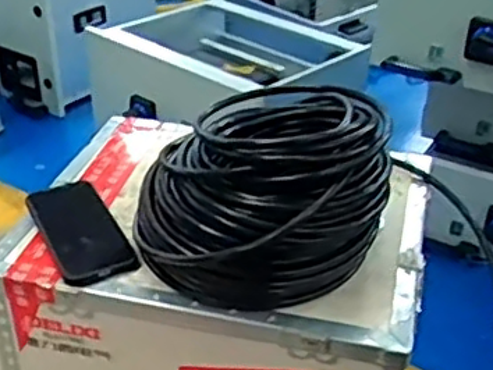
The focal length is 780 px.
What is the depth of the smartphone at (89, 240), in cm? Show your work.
Opposite edges: (57, 186), (105, 280)
Actual size parallel to the image plane ≈ 11.6 cm
Apparent size = √((105 − 57)² + (280 − 186)²) = 106 px
Depth = focal length × actual size / apparent size = 780 × 11.6 / 106 = 85.4 cm
